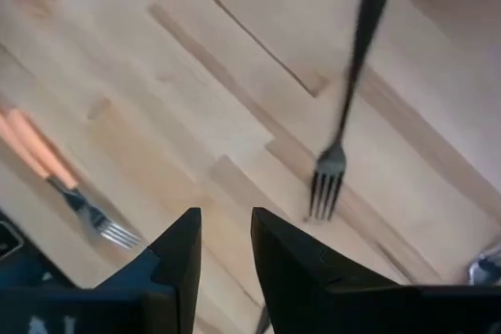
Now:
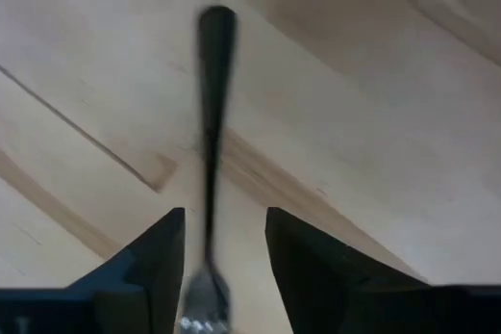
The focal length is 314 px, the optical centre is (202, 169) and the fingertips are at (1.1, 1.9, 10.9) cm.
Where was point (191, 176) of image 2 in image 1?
[337, 90]
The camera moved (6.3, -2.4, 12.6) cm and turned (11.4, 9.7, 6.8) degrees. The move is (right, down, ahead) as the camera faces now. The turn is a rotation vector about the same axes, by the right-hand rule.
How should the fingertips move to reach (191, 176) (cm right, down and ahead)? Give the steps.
In image 1: (337, 90)
Lens distortion: small
Without the rotation = (337, 90) rotated by (-11.4, -9.7, -6.8) degrees = (269, 145)
Shift in x = 269 - 191 = 78 px
Pixels from centre = 269 - 202 = 67 px
Depth = (focal length × move right - pixels from centre × move ahead) / shift = (314 × 6.3 - 67 × 12.6) / 78 = (1978.2 - 844.2) / 78 = 1134 / 78 = 14.5 cm
Right of the camera = (x - centre x) × depth / focal length = (191 - 202) × 14.5 / 314 = -0.5 cm
Down from the camera = (y - centre y) × depth / focal length = (176 - 169) × 14.5 / 314 = 0.3 cm
Offset = (right, down, depth) - fingertips = (-0.5, 0.3, 14.5) - (1.1, 1.9, 10.9) = (-1.6, -1.6, 3.6) cm
Between the fingers? no
